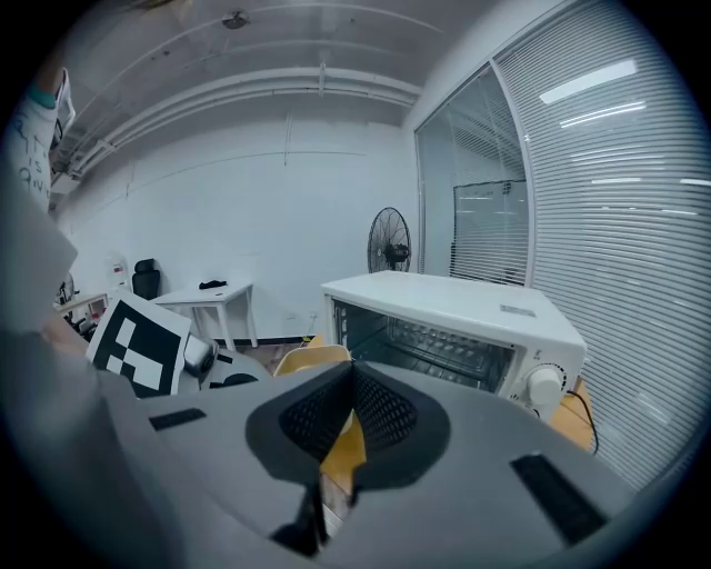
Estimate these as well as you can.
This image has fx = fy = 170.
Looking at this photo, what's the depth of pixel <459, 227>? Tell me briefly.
1.190 m.

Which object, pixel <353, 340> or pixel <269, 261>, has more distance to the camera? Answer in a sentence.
The more distant is pixel <269, 261>.

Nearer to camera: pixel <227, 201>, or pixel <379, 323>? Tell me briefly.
Closer: pixel <379, 323>

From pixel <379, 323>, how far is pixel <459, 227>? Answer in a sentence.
They're about 1.161 m apart.

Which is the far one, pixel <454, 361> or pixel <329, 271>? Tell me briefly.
Pixel <329, 271>, I'd say.

